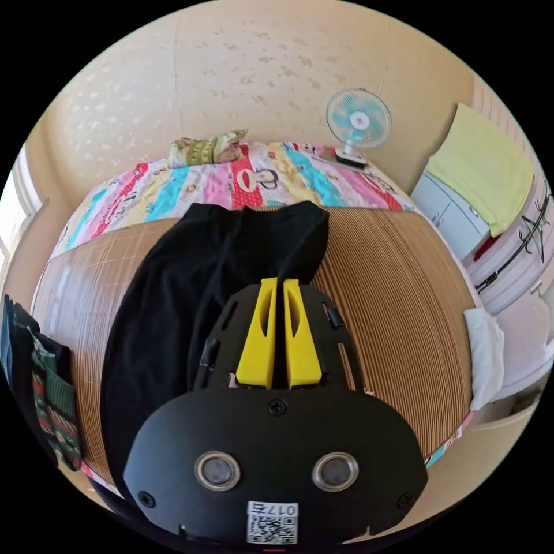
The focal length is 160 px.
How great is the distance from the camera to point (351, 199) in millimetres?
558

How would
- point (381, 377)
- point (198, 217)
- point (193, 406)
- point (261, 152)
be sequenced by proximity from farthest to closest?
point (261, 152) > point (198, 217) > point (381, 377) > point (193, 406)

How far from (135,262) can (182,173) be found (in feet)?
1.862

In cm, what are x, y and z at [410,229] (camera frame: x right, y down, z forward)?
(53.1, -20.8, 49.5)

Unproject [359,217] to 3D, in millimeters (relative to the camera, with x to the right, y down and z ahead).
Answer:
(289, -226, 500)

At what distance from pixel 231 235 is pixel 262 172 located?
1.523ft

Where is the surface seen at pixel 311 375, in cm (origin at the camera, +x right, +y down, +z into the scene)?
(1.4, 3.9, 5.9)

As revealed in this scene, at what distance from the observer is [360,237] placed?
44.8 centimetres

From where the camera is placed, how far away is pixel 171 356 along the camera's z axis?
240mm

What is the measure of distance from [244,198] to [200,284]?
370 mm

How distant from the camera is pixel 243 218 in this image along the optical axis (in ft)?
1.311

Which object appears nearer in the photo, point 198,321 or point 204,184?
point 198,321

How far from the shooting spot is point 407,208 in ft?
1.882

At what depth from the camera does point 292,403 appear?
1.78 inches

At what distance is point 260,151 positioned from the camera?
78.1cm

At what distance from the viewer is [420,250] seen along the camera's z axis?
442 millimetres

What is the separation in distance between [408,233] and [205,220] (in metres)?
0.704

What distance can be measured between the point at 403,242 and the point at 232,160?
896 millimetres

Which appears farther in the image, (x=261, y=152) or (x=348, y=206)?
(x=261, y=152)

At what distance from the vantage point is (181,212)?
46.7cm

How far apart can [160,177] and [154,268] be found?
680 millimetres

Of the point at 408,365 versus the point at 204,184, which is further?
the point at 204,184

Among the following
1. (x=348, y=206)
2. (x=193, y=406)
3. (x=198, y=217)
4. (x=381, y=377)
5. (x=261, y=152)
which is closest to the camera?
(x=193, y=406)
